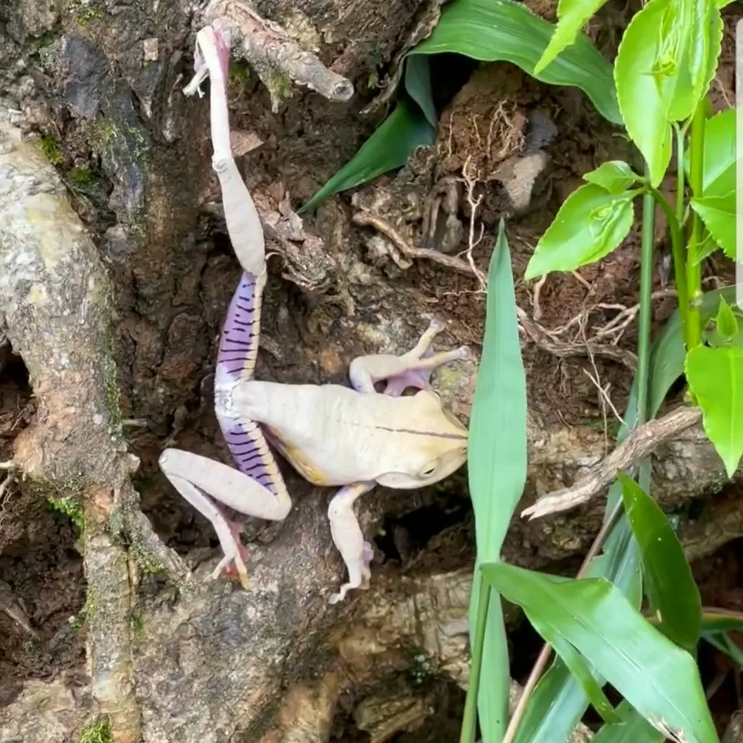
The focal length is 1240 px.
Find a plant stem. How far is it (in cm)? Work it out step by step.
Pixel: (695, 223)
Opposite edges: (693, 347), (704, 98)
Size in pixels = sqrt((704 - 693)**2 + (347 - 98)**2) = 249 px
Real size ~ 6.5 cm
Depth = focal length * real size / size in pixels = 1240 * 6.5 / 249 = 32.4 cm
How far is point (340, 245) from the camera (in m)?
0.392
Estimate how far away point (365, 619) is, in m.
0.412
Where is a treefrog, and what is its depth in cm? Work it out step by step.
Pixel: (306, 414)
Opposite edges: (199, 35), (364, 587)
Size in pixels = sqrt((364 - 199)**2 + (587 - 35)**2) = 576 px
Real size ~ 18.2 cm
Depth = focal length * real size / size in pixels = 1240 * 18.2 / 576 = 39.2 cm
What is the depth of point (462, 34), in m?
0.371
